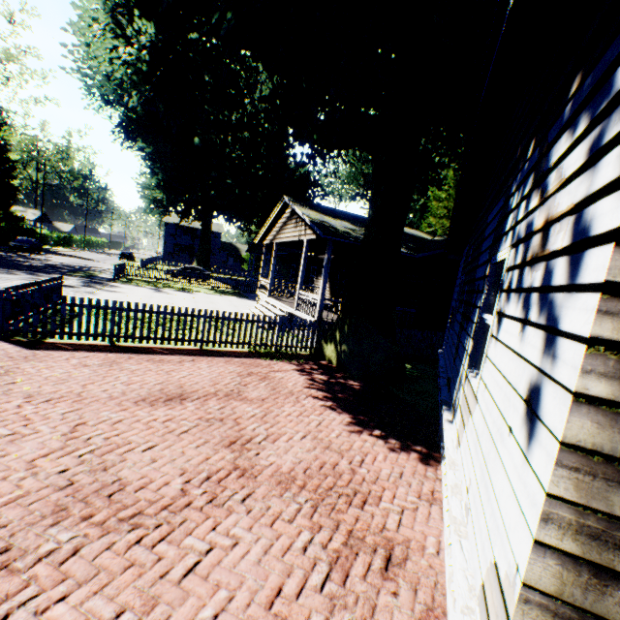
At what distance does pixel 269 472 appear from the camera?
14.9 ft

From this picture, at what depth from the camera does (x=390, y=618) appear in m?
2.81

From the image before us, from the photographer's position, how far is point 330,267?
902 inches

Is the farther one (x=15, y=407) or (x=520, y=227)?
(x=15, y=407)

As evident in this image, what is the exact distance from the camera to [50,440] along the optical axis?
4457 millimetres

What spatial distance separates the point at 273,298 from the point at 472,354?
53.0 ft

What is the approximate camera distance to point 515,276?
2730mm

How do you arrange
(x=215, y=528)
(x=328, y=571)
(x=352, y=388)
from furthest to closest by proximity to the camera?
(x=352, y=388) → (x=215, y=528) → (x=328, y=571)

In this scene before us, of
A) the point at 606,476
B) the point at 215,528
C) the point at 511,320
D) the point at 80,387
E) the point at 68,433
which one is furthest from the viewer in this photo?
the point at 80,387

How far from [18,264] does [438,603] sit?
31.8 metres

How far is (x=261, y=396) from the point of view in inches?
280

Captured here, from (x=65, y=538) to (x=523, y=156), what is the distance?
629 centimetres

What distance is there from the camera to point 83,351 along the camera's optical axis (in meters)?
8.12

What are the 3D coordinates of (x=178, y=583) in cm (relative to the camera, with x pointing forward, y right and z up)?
(281, -119, -248)

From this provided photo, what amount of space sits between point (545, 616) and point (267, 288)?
62.3 feet

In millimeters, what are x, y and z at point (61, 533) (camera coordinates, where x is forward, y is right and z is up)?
(3105, -2489, -2237)

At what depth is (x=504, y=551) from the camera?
5.64ft

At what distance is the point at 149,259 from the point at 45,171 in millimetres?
16495

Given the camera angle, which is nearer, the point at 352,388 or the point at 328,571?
the point at 328,571

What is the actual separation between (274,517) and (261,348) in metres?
7.27

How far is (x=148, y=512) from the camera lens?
3.51 metres

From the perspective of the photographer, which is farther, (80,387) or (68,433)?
(80,387)

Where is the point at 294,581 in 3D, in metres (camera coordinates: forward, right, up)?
(3.00, -0.15, -2.63)
